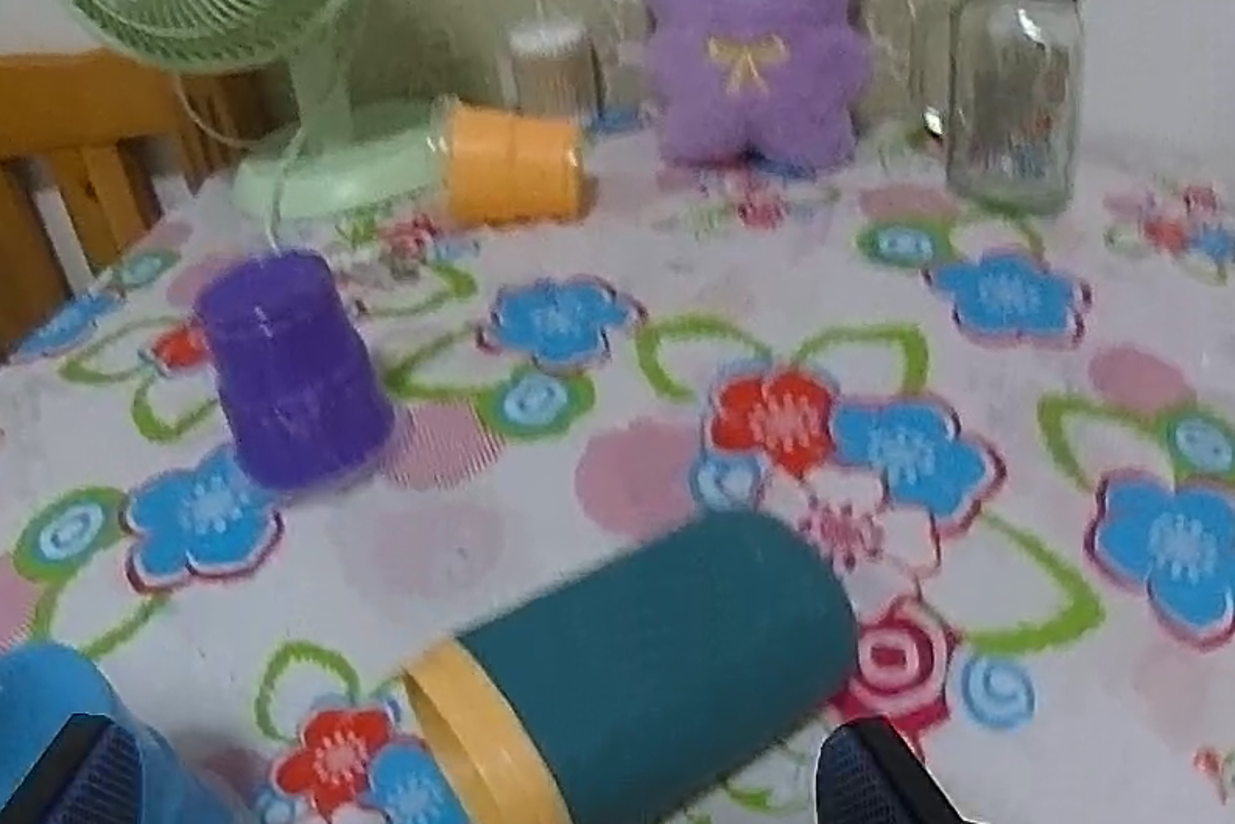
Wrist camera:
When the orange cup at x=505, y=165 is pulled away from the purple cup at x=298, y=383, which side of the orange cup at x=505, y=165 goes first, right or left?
right
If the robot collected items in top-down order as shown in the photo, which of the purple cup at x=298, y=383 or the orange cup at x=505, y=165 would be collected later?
the purple cup
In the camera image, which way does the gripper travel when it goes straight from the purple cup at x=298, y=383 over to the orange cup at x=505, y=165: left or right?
right
